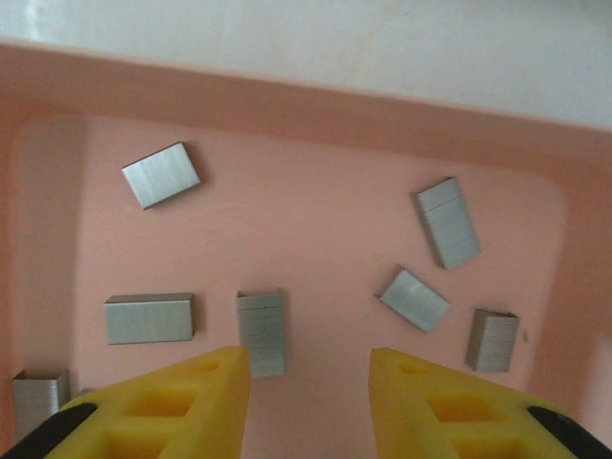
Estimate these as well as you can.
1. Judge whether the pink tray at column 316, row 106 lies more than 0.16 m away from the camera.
no
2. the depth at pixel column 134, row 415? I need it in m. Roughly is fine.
0.06 m
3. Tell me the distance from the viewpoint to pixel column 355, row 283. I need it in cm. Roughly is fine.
12 cm
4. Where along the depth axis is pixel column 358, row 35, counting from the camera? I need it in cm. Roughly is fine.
11 cm
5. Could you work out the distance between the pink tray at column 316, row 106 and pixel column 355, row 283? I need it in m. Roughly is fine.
0.06 m
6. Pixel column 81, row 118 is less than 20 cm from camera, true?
yes
